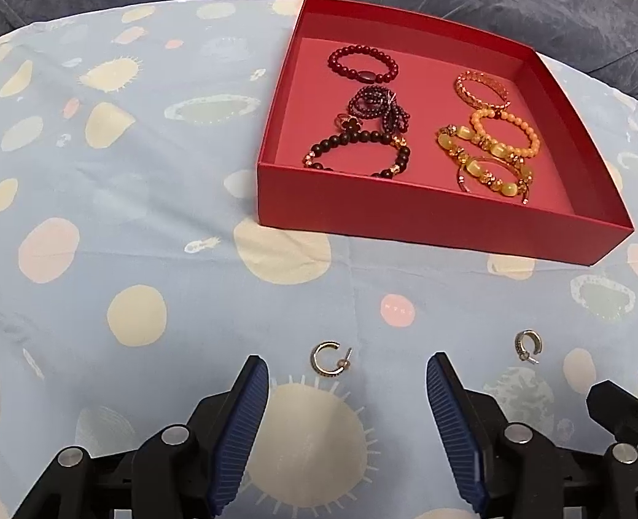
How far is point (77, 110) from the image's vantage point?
248 mm

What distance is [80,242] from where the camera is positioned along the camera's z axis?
0.196 metres

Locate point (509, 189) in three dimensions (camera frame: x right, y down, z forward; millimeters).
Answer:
(138, -52, 247)

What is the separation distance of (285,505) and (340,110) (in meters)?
0.263

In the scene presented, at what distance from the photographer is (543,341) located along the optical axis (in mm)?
196

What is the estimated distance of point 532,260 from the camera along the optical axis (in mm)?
225

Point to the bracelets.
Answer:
(354,152)

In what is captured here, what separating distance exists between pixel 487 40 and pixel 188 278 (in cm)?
35.4

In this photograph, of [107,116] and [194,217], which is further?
[107,116]

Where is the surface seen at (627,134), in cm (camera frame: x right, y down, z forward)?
(39.9, -16.6, 35.1)

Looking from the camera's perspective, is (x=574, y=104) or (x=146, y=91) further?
(x=574, y=104)

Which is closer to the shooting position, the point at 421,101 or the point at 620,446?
the point at 620,446

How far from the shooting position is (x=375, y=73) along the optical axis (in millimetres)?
313

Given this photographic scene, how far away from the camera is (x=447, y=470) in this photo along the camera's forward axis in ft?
0.514

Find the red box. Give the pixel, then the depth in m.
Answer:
[423,222], 0.202 m

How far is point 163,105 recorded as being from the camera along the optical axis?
263 millimetres

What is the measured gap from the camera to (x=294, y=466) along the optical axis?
154 millimetres

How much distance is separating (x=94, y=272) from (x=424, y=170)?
0.729ft

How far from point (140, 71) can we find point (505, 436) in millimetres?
365
